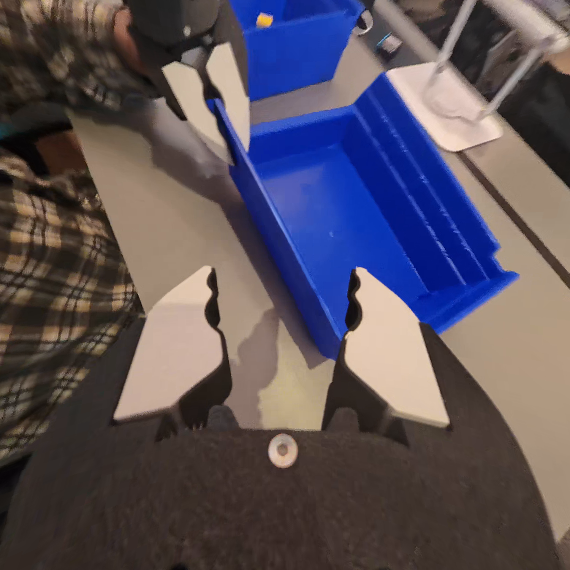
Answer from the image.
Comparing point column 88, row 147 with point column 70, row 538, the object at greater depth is point column 88, row 147.
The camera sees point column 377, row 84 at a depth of 29.6 cm.
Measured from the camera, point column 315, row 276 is 31.3 cm away.
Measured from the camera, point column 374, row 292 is 10.5 cm away.
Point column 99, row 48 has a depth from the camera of 27.1 cm.
